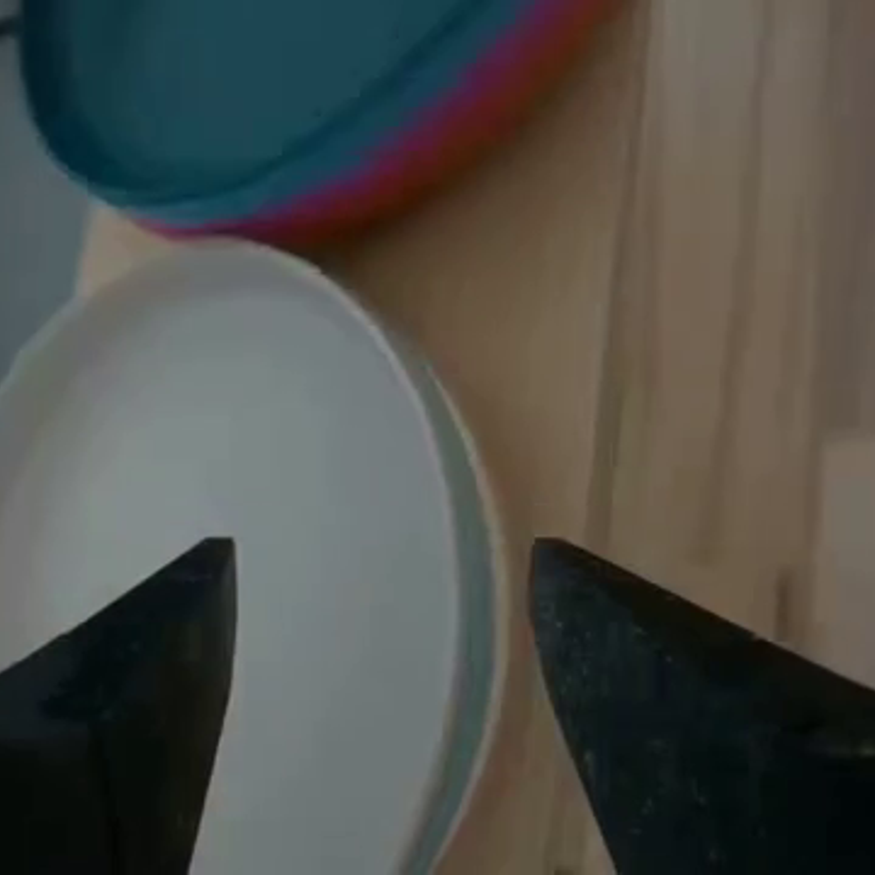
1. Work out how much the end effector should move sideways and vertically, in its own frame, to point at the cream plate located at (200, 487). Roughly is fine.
left by 5 cm, then down by 3 cm
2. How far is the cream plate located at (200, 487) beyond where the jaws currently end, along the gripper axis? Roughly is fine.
11 cm
